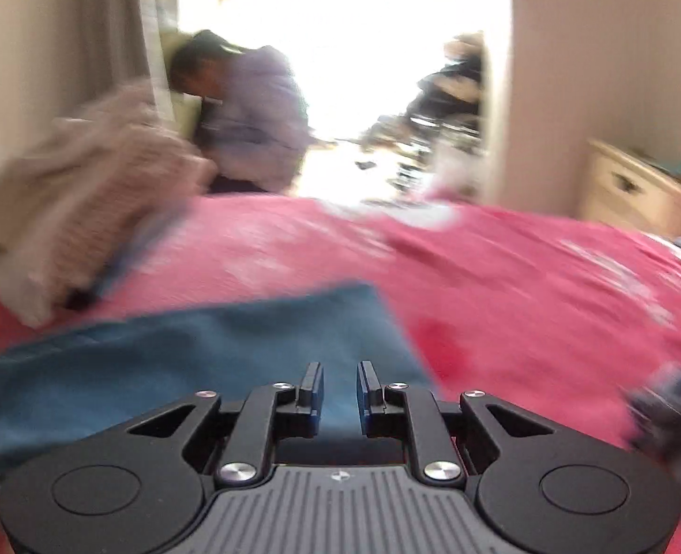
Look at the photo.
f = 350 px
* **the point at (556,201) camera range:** 120 centimeters.
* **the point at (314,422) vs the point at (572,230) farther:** The point at (572,230).
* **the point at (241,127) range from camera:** 99 centimeters.
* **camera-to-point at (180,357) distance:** 22 centimeters.
